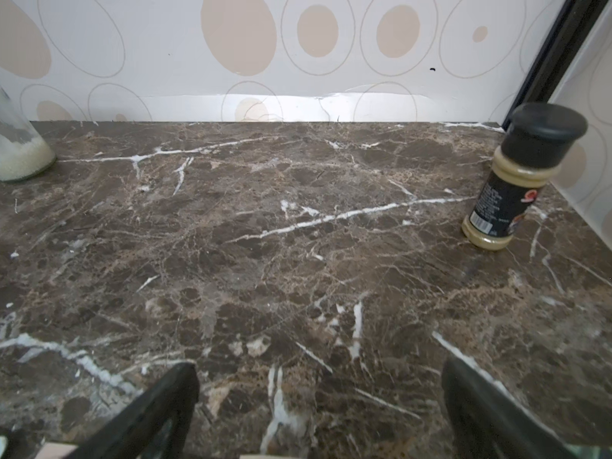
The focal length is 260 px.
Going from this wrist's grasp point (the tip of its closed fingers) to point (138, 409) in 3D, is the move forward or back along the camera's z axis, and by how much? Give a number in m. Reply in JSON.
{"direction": "back", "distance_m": 0.023}

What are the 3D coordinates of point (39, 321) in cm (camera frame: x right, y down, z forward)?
(-19.9, 6.4, 20.2)

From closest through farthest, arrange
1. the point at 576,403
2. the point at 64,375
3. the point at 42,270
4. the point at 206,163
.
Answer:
the point at 576,403
the point at 64,375
the point at 42,270
the point at 206,163

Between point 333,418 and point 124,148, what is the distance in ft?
1.291

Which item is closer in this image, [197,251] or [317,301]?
[317,301]

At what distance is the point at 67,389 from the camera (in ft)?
0.560

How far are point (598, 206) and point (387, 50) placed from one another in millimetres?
327

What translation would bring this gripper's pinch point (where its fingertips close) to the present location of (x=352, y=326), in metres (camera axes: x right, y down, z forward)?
(0.029, 0.016, 0.090)

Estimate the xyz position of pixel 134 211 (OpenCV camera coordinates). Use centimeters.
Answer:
(-17.8, -1.7, 27.6)

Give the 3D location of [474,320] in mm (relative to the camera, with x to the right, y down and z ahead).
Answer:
(124, 62, 182)

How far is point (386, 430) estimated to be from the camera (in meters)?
0.146

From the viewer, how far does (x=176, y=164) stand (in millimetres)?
330

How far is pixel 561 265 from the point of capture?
20.8 cm

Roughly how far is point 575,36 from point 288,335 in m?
0.472

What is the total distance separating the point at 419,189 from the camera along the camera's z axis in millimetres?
279

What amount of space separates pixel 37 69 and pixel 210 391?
54.4cm

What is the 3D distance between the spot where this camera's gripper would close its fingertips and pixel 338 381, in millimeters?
81

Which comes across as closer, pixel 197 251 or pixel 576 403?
pixel 576 403

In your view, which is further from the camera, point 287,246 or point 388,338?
point 287,246

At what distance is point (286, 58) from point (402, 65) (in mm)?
175

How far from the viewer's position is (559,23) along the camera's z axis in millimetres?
310

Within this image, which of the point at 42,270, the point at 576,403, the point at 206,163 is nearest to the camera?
the point at 576,403

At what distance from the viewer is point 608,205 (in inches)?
10.93

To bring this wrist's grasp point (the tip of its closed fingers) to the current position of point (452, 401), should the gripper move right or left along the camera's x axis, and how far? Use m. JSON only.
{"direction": "right", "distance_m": 0.046}

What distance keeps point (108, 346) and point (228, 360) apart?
8.7 cm

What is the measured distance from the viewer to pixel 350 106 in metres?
0.419

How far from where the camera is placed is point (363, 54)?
374mm
